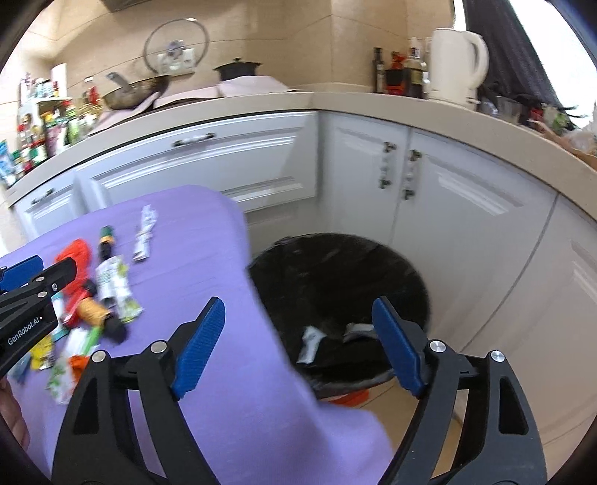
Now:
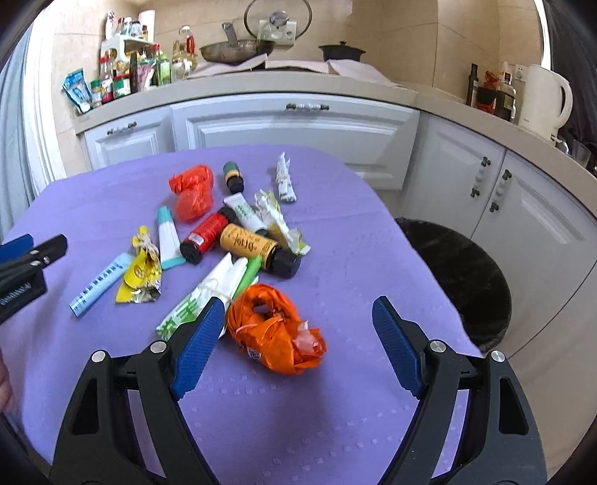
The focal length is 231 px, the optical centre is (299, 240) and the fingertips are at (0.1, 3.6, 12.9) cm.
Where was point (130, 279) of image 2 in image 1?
[35, 352]
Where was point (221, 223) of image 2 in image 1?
[84, 296]
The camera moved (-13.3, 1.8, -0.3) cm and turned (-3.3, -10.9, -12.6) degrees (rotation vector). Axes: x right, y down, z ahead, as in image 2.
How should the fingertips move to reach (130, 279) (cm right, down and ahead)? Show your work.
Same point in image 1: (35, 352)
Lens distortion: too large to triangulate
Estimated depth ≈ 14.5 cm
Right of the camera ≈ -13.5 cm
Down from the camera ≈ 3.1 cm
From the fingertips = (right, down, depth) - fingertips = (-13.5, 3.1, 14.5) - (0.1, 3.6, 12.9) = (-13.6, -0.5, 1.6) cm
Is that point where the fingertips would close? no
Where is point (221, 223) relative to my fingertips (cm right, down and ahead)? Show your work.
Same point in image 1: (84, 296)
Lens distortion: too large to triangulate
Estimated depth ≈ 20.7 cm
Right of the camera ≈ -7.3 cm
Down from the camera ≈ -1.6 cm
From the fingertips = (right, down, depth) - fingertips = (-7.3, -1.6, 20.7) - (0.1, 3.6, 12.9) = (-7.4, -5.2, 7.8) cm
Is that point where the fingertips would close? no
